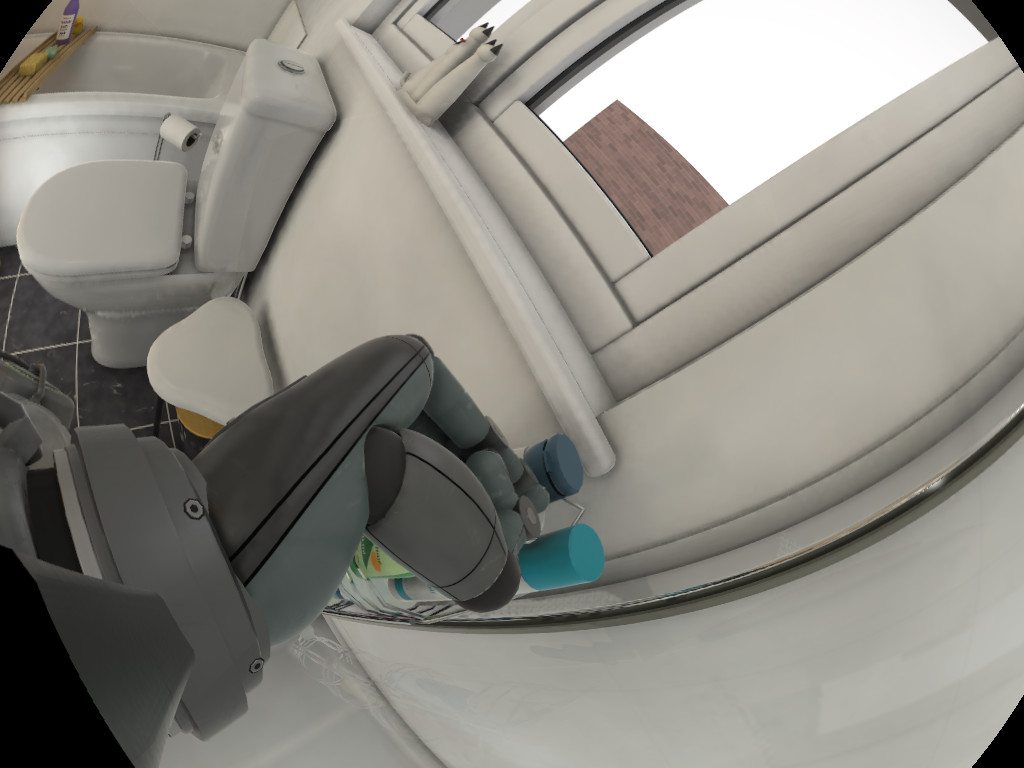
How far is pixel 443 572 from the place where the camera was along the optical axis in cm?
9.0

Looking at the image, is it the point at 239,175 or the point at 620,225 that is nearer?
the point at 620,225

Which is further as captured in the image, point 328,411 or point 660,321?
point 660,321

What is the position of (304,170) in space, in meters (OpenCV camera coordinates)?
(-0.388, -0.400, 0.515)

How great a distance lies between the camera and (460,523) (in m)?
0.089

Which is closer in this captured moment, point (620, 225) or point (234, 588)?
point (234, 588)

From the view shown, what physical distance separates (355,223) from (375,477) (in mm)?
463

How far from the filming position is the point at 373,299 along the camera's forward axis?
42.2cm

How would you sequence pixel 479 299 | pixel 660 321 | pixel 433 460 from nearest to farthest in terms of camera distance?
pixel 433 460
pixel 660 321
pixel 479 299

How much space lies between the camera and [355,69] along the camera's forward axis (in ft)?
1.356

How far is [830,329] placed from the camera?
0.176 metres

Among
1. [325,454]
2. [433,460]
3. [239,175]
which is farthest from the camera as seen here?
[239,175]

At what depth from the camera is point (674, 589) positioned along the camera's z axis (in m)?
0.221

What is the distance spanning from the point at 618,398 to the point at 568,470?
0.134 metres

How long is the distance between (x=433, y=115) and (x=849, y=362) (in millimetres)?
477

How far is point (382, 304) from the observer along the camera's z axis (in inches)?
16.23

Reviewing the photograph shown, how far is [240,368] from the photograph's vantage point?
55.0 centimetres

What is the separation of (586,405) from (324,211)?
1.648 ft

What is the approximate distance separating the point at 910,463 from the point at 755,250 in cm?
21.0

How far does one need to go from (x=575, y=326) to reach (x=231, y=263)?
716mm

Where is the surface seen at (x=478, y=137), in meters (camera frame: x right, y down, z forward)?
(-0.041, -0.299, 0.366)

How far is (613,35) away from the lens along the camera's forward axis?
27.2 centimetres

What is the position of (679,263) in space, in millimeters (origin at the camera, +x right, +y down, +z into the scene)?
(148, -106, 283)
